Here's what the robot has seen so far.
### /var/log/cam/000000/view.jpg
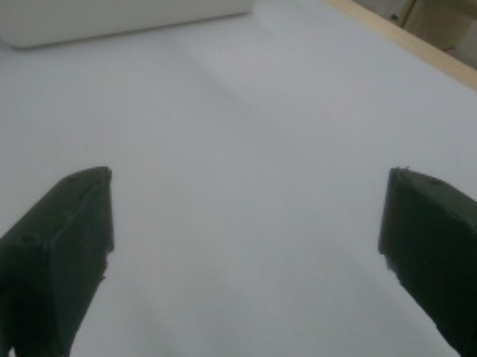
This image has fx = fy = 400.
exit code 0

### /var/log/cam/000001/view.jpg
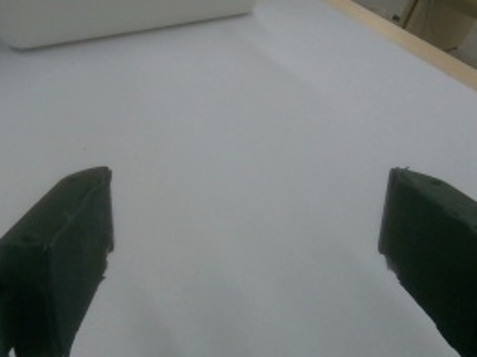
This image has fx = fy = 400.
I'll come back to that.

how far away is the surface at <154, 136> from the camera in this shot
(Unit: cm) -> Approximately 27.7 cm
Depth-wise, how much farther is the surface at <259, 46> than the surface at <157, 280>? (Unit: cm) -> Approximately 19.0 cm
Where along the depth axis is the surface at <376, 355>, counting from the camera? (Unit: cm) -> Approximately 19.8 cm
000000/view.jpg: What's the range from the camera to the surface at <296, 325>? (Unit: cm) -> Approximately 20.2 cm
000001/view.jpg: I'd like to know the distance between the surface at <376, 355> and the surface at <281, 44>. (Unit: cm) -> Approximately 30.2 cm
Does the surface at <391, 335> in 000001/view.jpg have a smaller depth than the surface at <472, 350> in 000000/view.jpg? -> No
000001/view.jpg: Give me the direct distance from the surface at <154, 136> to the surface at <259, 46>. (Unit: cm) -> Approximately 17.3 cm
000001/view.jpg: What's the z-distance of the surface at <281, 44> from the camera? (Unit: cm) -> Approximately 40.3 cm
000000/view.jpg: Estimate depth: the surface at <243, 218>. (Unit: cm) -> Approximately 24.1 cm
